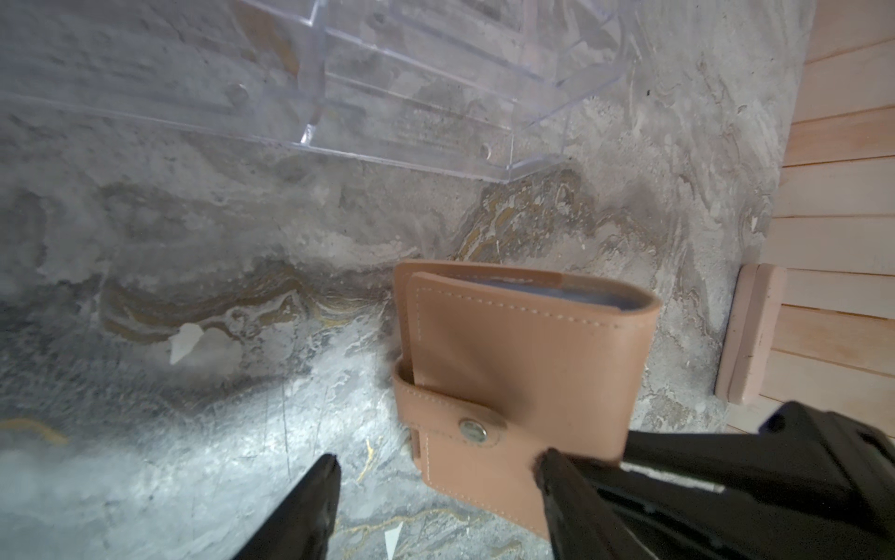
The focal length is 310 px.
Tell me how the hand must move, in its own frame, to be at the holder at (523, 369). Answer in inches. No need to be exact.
Measured from the fingertips in the gripper frame, the holder at (523, 369) lies 1 in to the right, 1 in up and 1 in forward.
